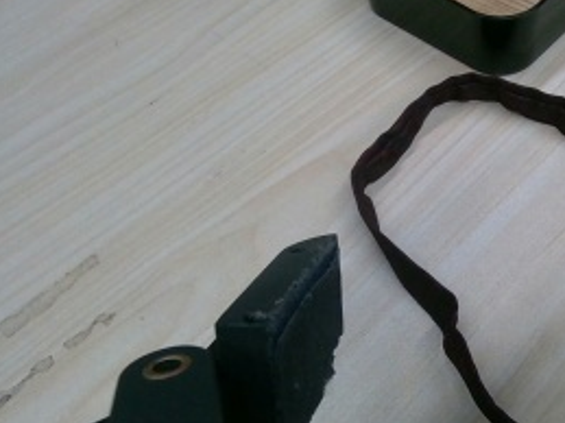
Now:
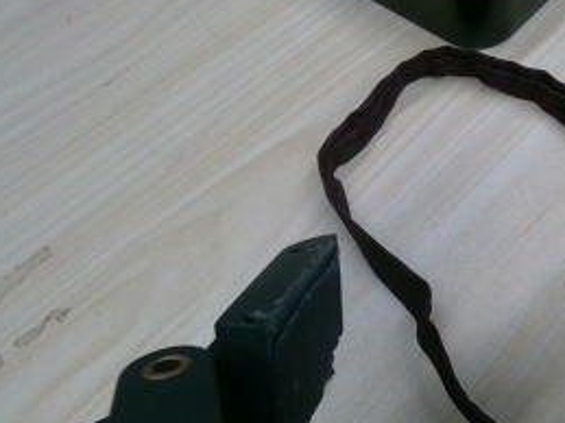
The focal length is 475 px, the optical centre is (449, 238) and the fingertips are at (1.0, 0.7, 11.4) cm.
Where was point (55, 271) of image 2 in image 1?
[102, 277]
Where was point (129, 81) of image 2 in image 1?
[172, 101]
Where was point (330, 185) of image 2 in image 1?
[362, 201]
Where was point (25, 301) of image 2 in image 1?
[74, 306]
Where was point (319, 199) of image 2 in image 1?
[350, 214]
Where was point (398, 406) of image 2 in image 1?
[425, 412]
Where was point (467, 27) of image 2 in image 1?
[491, 55]
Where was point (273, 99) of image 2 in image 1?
[307, 120]
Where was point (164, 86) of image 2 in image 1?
[204, 106]
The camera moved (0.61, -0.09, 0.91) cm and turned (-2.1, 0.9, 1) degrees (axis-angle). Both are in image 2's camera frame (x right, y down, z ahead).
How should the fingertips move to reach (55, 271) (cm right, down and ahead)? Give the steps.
Same point in image 1: (102, 277)
Lens distortion: small
Corrected for the turn = (102, 277) rotated by (2.1, -0.9, -1) degrees = (92, 266)
Disparity in x = 92 - 55 = 37 px
Pixels from centre = 92 - 449 = -357 px
Depth = (focal length × move right - pixels from centre × move ahead) / disparity = (475 × 0.61 - (-357) × 0.91) / 37 = (289.75 - (-324.87)) / 37 = 614.62 / 37 = 16.6 cm
Right of the camera = (x - centre x) × depth / focal length = (55 - 449) × 16.6 / 475 = -13.8 cm
Down from the camera = (y - centre y) × depth / focal length = (271 - 238) × 16.6 / 475 = 1.2 cm
From the fingertips = (right, down, depth) - fingertips = (-13.8, 1.2, 16.6) - (1.0, 0.7, 11.4) = (-14.8, 0.5, 5.2) cm
Between the fingers? no
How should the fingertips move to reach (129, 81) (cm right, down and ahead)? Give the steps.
Same point in image 1: (172, 101)
Lens distortion: small
Corrected for the turn = (172, 101) rotated by (2.1, -0.9, -1) degrees = (156, 86)
Disparity in x = 156 - 129 = 27 px
Pixels from centre = 156 - 449 = -293 px
Depth = (focal length × move right - pixels from centre × move ahead) / disparity = (475 × 0.61 - (-293) × 0.91) / 27 = (289.75 - (-266.63)) / 27 = 556.38 / 27 = 20.6 cm
Right of the camera ≈ -14.0 cm
Down from the camera ≈ -6.9 cm
From the fingertips = (right, down, depth) - fingertips = (-14.0, -6.9, 20.6) - (1.0, 0.7, 11.4) = (-15.0, -7.6, 9.2) cm
Between the fingers? no
